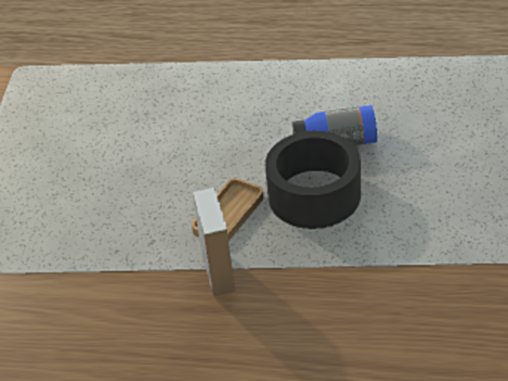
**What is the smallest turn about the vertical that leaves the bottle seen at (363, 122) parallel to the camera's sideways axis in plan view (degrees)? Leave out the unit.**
7

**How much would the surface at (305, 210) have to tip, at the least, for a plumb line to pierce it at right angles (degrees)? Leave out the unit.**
90

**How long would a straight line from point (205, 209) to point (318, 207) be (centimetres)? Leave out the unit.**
13.0

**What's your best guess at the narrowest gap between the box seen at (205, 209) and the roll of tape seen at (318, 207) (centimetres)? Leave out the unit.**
6.9

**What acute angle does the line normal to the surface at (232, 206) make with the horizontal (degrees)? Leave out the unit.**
89

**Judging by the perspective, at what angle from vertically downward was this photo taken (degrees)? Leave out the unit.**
47

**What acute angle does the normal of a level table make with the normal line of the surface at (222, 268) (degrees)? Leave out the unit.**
90

